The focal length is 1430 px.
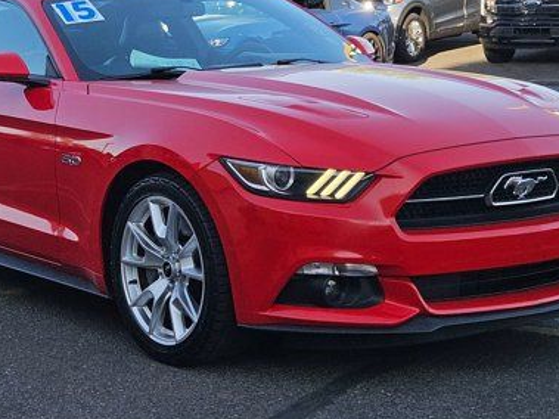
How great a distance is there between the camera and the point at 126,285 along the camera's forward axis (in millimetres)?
5679

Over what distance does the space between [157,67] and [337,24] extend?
11.1m

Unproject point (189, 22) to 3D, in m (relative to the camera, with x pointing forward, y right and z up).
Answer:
(6.48, -0.41, 0.85)

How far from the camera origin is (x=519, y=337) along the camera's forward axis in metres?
5.83

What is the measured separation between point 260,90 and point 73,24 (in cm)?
112

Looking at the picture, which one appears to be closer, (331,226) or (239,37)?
(331,226)

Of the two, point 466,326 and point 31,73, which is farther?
point 31,73

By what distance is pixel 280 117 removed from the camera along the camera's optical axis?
5249mm

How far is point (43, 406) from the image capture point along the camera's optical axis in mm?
5091

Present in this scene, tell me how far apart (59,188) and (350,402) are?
65.2 inches

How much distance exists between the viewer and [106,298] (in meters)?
6.19

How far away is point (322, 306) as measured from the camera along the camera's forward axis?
509 centimetres

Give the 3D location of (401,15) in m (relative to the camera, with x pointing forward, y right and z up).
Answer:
(20.92, 1.79, 2.84)

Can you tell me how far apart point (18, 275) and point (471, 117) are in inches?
114

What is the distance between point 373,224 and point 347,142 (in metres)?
0.32

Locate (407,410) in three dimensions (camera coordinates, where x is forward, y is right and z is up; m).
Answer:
(4.94, 0.44, -0.69)

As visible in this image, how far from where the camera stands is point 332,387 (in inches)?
207

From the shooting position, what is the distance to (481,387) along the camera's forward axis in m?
5.18

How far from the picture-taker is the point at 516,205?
5.24 m

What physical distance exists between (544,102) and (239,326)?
157 centimetres

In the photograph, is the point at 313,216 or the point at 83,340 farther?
the point at 83,340
